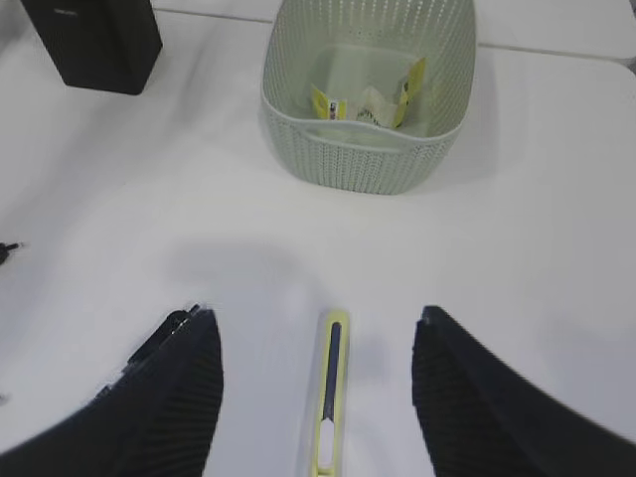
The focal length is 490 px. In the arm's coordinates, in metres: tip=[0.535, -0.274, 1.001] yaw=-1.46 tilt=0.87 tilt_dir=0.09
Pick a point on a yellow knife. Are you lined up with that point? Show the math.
Yellow knife: at (330, 389)
Going straight down, the gripper lands at: (303, 404)
Gap right in the image ≈ 0.018 m
Gap up in the image ≈ 0.008 m
Image right, in the arm's axes = (cos(yaw), sin(yaw)) = (cos(-1.46), sin(-1.46)) = (0.111, -0.994)
Image up, in the arm's axes = (-sin(yaw), cos(yaw)) = (0.994, 0.111)
Move = gap right · image right + gap up · image up = 0.018 · (0.111, -0.994) + 0.008 · (0.994, 0.111) = (0.010, -0.017) m
New position = tip + move = (0.535, -0.274) + (0.010, -0.017) = (0.545, -0.291) m
Length of the move = √(0.010² + (-0.017)²) = 0.01972 m
Lined up (within 0.02 m)? 0.01972 < 0.02, so yes
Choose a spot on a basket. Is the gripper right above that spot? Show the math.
Basket: at (368, 149)
Going straight down, the gripper lands at: (303, 404)
Gap right in the image ≈ 0.045 m
Gap up in the image ≈ 0.159 m
Image right, in the arm's axes = (cos(yaw), sin(yaw)) = (cos(-1.46), sin(-1.46)) = (0.111, -0.994)
Image up, in the arm's axes = (-sin(yaw), cos(yaw)) = (0.994, 0.111)
Move = gap right · image right + gap up · image up = 0.045 · (0.111, -0.994) + 0.159 · (0.994, 0.111) = (0.163, -0.027) m
New position = tip + move = (0.535, -0.274) + (0.163, -0.027) = (0.698, -0.301) m
Length of the move = √(0.163² + (-0.027)²) = 0.165 m
Lined up (within 0.02 m)? 0.165 ≥ 0.02, so no
